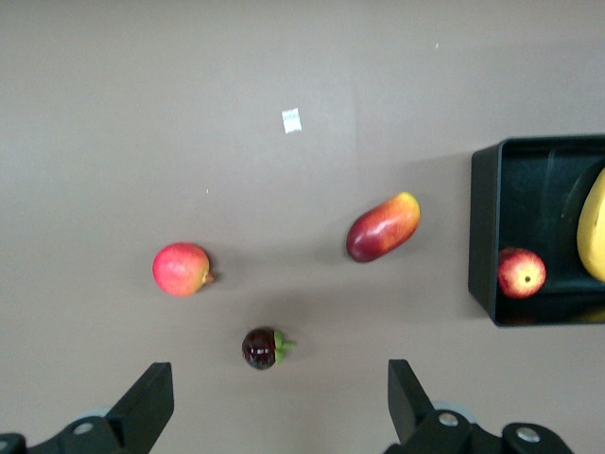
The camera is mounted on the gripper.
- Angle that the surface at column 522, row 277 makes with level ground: 13°
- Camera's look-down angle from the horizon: 81°
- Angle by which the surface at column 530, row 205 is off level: 1°
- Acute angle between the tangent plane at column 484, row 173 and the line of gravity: 6°
